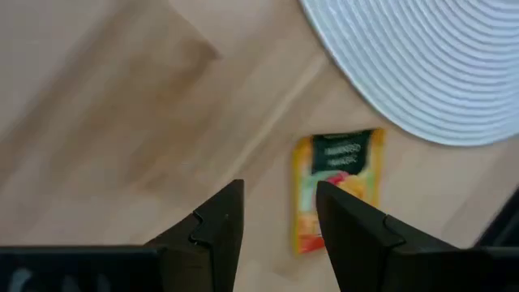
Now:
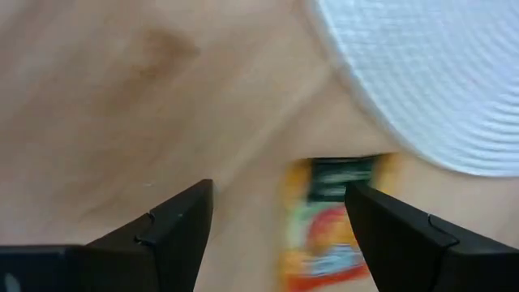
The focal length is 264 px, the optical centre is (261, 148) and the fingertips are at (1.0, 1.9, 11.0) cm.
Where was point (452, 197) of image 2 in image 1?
[431, 166]
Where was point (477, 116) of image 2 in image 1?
[445, 95]
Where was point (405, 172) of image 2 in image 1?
[391, 144]
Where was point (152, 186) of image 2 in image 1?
[188, 164]
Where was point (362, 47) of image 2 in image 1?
[345, 45]
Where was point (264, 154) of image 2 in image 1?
[276, 133]
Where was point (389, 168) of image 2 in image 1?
[378, 141]
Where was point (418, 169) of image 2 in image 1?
[402, 141]
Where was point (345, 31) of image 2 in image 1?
[331, 32]
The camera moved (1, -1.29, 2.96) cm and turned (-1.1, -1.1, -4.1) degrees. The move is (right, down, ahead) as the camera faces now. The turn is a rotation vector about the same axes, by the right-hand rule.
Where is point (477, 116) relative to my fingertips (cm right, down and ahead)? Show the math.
Match in image 1: (445, 95)
Lens distortion: small
Without the rotation = (445, 95) rotated by (1.1, 1.1, 4.1) degrees = (457, 103)
Parallax in x = 457 − 477 = -20 px
Pixels from centre = 457 − 261 = 196 px
Depth = (focal length × move right − pixels from centre × move ahead) ÷ parallax = (264 × 1 − 196 × 2.96) ÷ (-20) = (264 − 580.16) ÷ (-20) = -316.16 ÷ (-20) = 15.8 cm
Right of the camera ≈ 13.1 cm
Down from the camera ≈ -1.9 cm
Offset = (right, down, depth) − fingertips = (13.1, -1.9, 15.8) − (1.0, 1.9, 11.0) = (12.1, -3.8, 4.8) cm
Between the fingers? no
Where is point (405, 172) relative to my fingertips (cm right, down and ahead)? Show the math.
Match in image 1: (391, 144)
Lens distortion: small
Without the rotation = (391, 144) rotated by (1.1, 1.1, 4.1) degrees = (398, 148)
Parallax in y = 148 − 172 = -24 px
Pixels from centre = 148 − 148 = 0 px
Depth = (focal length × move down − pixels from centre × move ahead) ÷ parallax = (264 × (-1.29) − 0 × 2.96) ÷ (-24) = (-340.56 − 0) ÷ (-24) = -340.56 ÷ (-24) = 14.2 cm
Right of the camera = (x − centre x) × depth ÷ focal length = (405 − 261) × 14.2 ÷ 264 = 7.7 cm
Down from the camera = (y − centre y) × depth ÷ focal length = (172 − 148) × 14.2 ÷ 264 = 1.3 cm
Offset = (right, down, depth) − fingertips = (7.7, 1.3, 14.2) − (1.0, 1.9, 11.0) = (6.7, -0.6, 3.2) cm
Between the fingers? no
